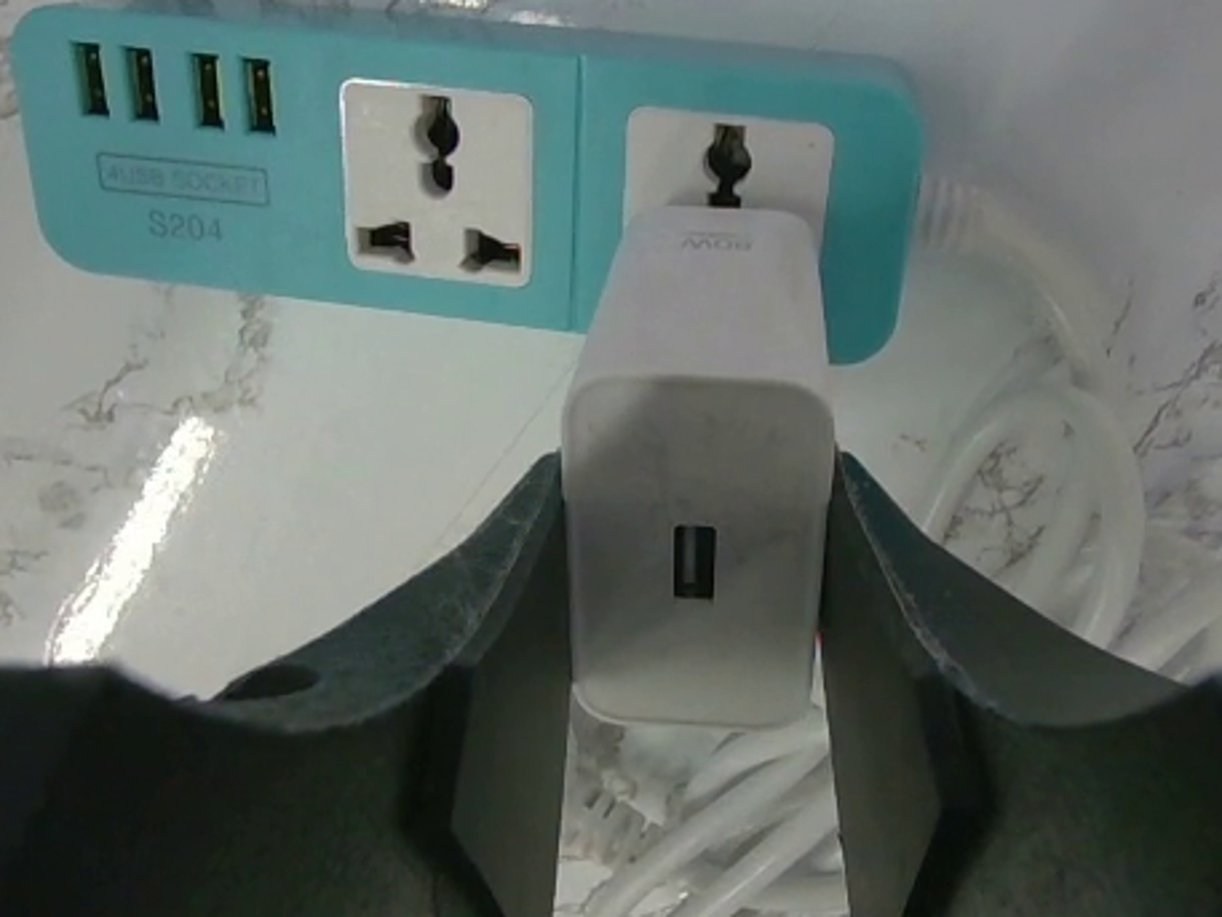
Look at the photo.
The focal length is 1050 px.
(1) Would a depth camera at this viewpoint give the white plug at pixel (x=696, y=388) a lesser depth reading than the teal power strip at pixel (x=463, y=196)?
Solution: yes
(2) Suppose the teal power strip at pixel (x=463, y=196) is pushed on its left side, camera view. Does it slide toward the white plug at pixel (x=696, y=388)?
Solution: yes
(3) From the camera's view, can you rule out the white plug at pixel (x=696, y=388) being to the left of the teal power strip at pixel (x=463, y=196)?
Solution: yes
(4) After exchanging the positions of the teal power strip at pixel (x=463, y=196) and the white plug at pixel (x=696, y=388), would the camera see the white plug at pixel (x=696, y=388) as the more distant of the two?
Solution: yes
